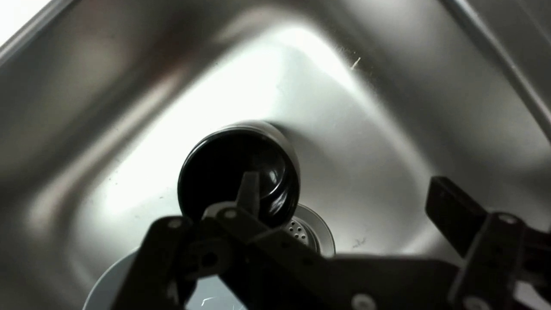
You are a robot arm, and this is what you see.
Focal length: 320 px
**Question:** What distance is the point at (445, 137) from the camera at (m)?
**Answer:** about 0.326 m

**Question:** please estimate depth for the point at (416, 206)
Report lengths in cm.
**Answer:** about 33.8 cm

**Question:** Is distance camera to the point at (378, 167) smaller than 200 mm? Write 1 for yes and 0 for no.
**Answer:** 0

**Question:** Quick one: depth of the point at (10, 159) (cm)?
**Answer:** about 29.7 cm

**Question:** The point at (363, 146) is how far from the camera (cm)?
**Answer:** about 32.9 cm

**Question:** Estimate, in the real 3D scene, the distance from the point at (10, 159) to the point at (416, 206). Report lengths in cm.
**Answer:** about 40.5 cm

